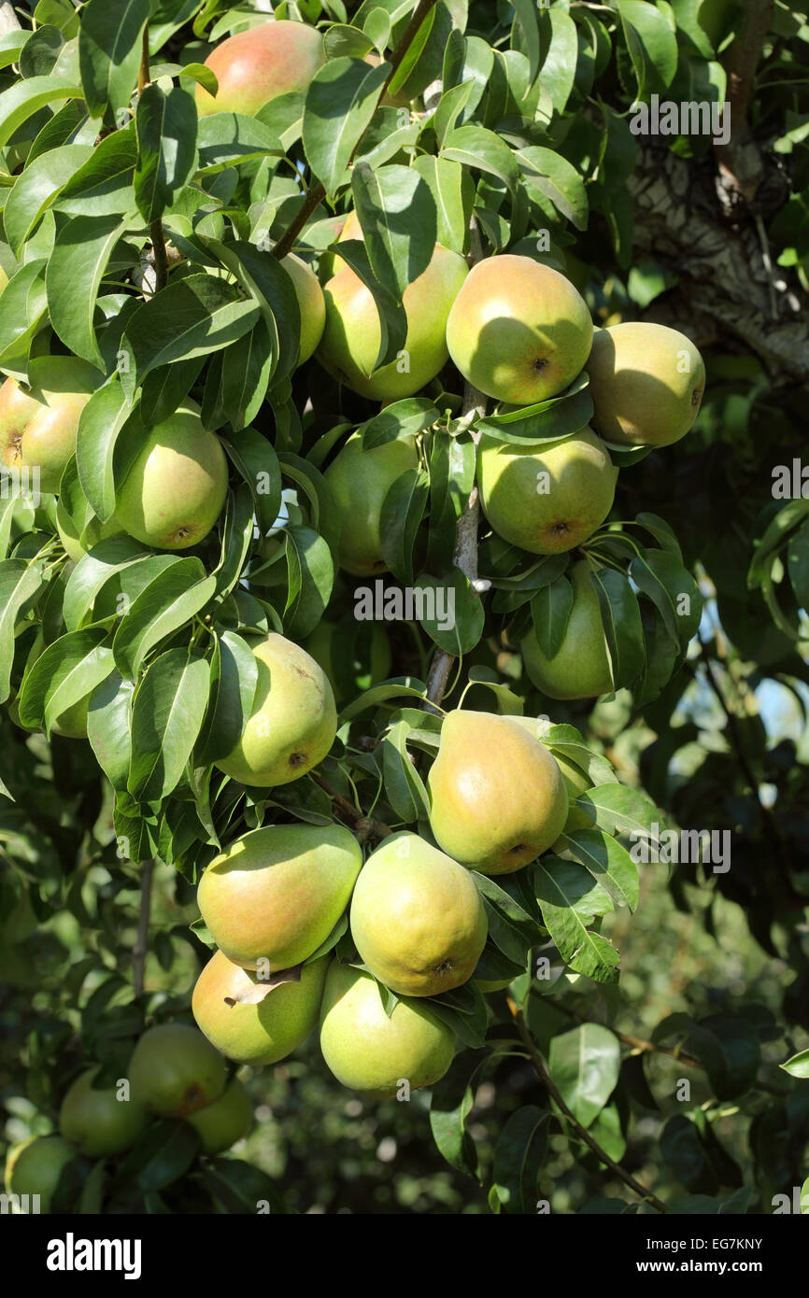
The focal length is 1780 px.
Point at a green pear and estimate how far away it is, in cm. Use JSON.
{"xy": [493, 793], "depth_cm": 87.0}
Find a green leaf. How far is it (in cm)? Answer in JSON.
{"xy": [79, 280], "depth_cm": 83.4}
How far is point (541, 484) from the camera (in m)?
0.948
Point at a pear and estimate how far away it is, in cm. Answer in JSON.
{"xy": [417, 918], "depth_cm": 84.2}
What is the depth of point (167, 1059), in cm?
128.9
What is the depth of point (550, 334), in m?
0.931
